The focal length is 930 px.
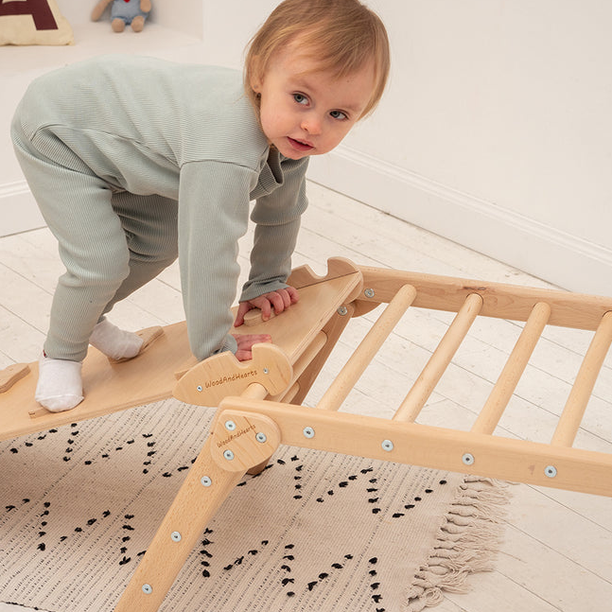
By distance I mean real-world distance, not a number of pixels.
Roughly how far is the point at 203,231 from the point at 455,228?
1375 millimetres

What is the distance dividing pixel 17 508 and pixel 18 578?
17 centimetres

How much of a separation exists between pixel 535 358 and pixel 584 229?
40 cm

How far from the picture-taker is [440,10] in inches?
90.9

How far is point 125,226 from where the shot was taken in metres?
1.45

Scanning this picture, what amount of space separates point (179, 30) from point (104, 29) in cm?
22

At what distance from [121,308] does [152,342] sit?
2.01 ft

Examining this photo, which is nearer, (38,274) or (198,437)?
(198,437)

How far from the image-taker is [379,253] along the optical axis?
2.39m

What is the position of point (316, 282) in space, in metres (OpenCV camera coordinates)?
(0.02, -0.04, 1.51)

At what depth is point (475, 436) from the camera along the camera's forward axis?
108cm

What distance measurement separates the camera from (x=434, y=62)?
2.37 meters

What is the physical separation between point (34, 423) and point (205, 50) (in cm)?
152

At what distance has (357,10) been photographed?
1.17 meters

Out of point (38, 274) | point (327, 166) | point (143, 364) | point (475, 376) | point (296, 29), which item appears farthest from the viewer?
point (327, 166)

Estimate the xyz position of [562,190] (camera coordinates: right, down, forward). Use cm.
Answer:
(60, -27, 219)

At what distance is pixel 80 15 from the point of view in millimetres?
2687

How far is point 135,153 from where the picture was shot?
1.29 metres

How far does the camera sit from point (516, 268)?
7.67 ft

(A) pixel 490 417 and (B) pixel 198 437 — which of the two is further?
(B) pixel 198 437

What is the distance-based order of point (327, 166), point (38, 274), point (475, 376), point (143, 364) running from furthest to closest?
point (327, 166), point (38, 274), point (475, 376), point (143, 364)

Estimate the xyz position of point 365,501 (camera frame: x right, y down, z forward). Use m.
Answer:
(0.10, 0.32, 1.51)

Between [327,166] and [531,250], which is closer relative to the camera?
[531,250]
